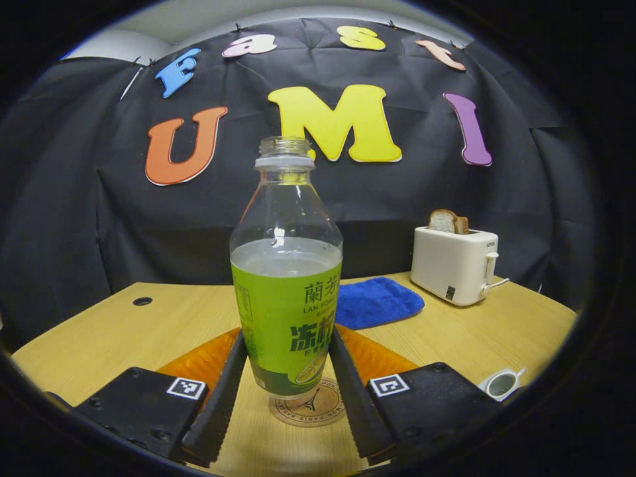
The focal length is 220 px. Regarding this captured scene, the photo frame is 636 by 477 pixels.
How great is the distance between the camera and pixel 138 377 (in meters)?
0.045

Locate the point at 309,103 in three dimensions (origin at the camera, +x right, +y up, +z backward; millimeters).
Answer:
(-5, 418, -471)

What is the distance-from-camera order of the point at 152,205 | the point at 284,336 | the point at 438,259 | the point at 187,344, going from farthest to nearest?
the point at 152,205 > the point at 438,259 > the point at 187,344 > the point at 284,336

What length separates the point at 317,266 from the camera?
0.092 metres

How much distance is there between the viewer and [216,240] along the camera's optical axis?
0.501 metres

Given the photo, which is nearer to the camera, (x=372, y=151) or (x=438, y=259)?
(x=438, y=259)

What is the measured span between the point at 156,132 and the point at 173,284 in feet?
1.899

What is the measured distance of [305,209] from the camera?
9.8 centimetres

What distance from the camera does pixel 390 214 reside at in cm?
50.9

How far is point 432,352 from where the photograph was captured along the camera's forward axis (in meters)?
0.224

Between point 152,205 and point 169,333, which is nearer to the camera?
point 169,333

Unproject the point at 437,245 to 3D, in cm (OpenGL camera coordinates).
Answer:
(25.2, -1.4, -39.3)

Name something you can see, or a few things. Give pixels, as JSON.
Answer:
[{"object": "clear uncapped water bottle", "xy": [286, 291]}, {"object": "round cork coaster", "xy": [315, 409]}, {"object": "white teapot", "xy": [501, 383]}]

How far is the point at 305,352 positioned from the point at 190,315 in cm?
35.5

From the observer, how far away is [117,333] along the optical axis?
211 millimetres

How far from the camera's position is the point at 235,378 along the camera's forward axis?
0.270 feet

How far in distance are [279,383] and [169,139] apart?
733 millimetres

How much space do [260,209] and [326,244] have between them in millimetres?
36
